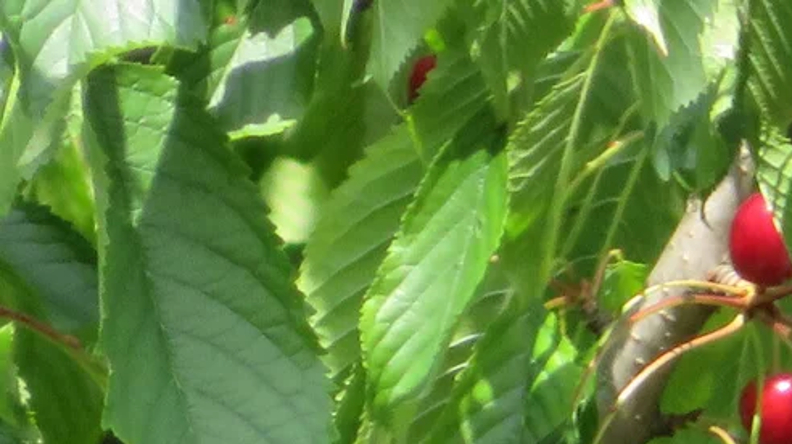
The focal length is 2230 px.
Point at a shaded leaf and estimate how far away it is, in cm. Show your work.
Pixel: (432, 271)
Edges: (377, 415), (483, 152)
Size in the image = sqrt((483 - 377)^2 + (415 - 152)^2) = 284 px
Real size ≈ 5.8 cm
Distance = focal length * real size / size in the image = 2230 * 5.8 / 284 = 45.5 cm
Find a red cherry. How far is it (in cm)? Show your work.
Pixel: (759, 245)
Edges: (746, 200), (771, 285)
Size in the image = sqrt((771 - 746)^2 + (285 - 200)^2) = 89 px
Real size ≈ 2.0 cm
Distance = focal length * real size / size in the image = 2230 * 2.0 / 89 = 50.1 cm
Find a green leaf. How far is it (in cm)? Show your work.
Pixel: (380, 205)
Edges: (316, 330), (464, 57)
Size in the image = sqrt((464 - 316)^2 + (330 - 57)^2) = 311 px
Real size ≈ 7.0 cm
Distance = focal length * real size / size in the image = 2230 * 7.0 / 311 = 50.2 cm
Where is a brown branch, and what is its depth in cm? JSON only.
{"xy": [668, 322], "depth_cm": 51.3}
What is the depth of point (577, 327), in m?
0.52
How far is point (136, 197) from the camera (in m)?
0.43
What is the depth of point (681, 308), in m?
0.51
